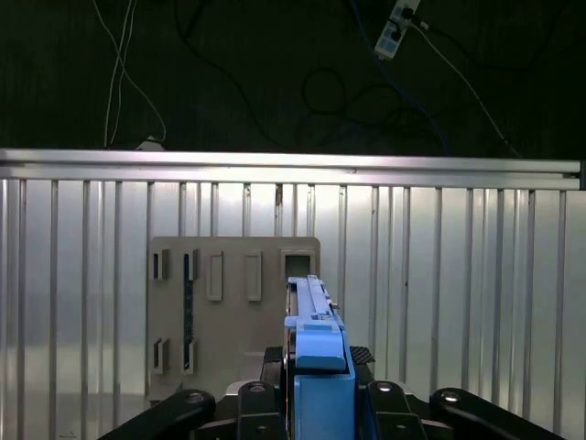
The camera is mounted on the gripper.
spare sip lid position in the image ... no spare sip lid in this image
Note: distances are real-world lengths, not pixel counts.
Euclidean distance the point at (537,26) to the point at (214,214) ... 5 ft
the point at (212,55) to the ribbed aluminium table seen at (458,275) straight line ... 4 ft
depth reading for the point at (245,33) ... 4 ft
